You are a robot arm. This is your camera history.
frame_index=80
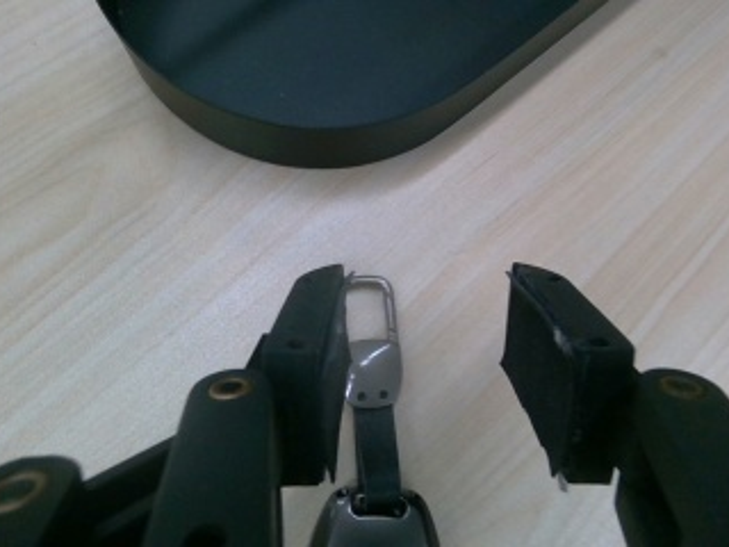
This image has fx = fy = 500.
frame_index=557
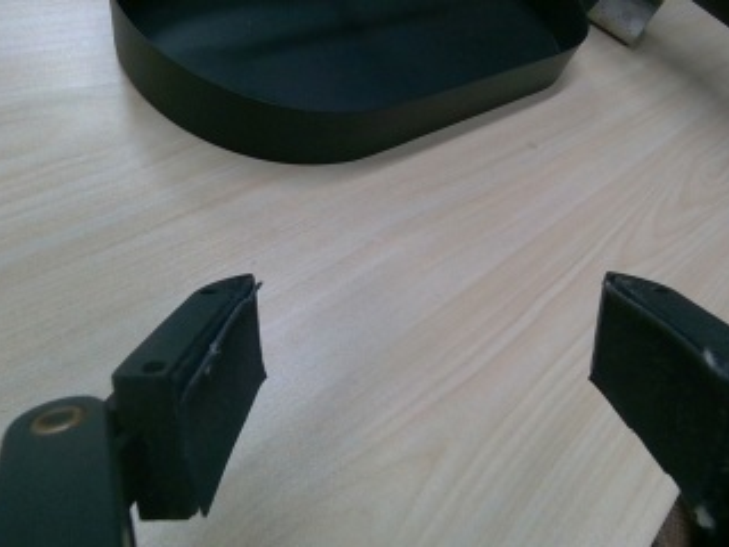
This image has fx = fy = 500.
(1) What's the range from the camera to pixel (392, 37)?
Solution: about 28.7 cm
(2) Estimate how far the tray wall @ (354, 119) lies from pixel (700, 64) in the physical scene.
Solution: about 37.3 cm
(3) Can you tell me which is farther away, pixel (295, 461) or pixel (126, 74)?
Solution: pixel (126, 74)
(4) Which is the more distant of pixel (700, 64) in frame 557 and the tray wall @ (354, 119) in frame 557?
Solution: pixel (700, 64) in frame 557
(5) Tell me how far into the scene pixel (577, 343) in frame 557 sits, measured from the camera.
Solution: about 20.3 cm
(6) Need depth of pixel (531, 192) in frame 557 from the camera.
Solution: about 24.8 cm
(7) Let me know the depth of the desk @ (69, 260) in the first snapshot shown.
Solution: about 16.4 cm
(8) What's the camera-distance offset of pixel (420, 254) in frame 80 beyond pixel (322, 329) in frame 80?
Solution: about 9.1 cm
